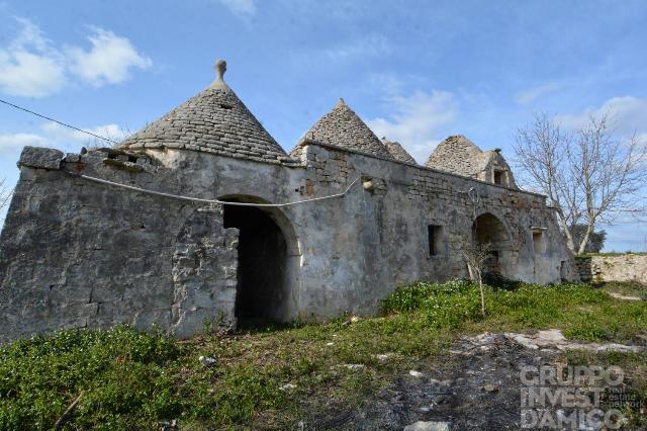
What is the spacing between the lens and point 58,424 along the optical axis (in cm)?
344

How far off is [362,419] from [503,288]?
29.7 feet

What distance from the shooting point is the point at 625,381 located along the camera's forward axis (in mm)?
4172

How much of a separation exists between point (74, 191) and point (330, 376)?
470 centimetres

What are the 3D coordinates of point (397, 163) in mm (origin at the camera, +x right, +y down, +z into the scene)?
(1861, -1304, 9789)

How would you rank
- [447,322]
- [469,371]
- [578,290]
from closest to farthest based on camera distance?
[469,371], [447,322], [578,290]

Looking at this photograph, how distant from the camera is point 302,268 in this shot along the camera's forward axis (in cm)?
771

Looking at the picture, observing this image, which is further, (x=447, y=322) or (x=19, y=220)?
(x=447, y=322)

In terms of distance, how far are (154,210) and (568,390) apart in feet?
20.1

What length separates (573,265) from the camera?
14.3 m

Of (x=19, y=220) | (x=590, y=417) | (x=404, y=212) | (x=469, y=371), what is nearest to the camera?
(x=590, y=417)

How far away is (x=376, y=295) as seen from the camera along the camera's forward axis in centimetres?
869

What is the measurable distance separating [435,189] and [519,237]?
415 centimetres

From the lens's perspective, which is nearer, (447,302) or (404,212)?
(447,302)

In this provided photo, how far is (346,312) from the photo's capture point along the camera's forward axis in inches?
318

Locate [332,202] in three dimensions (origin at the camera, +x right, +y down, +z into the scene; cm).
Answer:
(18, -27, 840)

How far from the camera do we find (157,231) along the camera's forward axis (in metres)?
6.41

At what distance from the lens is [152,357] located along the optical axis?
16.3ft

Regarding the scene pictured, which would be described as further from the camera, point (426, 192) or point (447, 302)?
point (426, 192)

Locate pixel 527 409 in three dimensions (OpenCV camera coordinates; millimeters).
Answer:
(1916, 1821, 3676)

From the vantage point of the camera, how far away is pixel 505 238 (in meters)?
12.5

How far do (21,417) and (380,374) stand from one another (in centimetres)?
350

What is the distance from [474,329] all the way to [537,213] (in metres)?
8.54
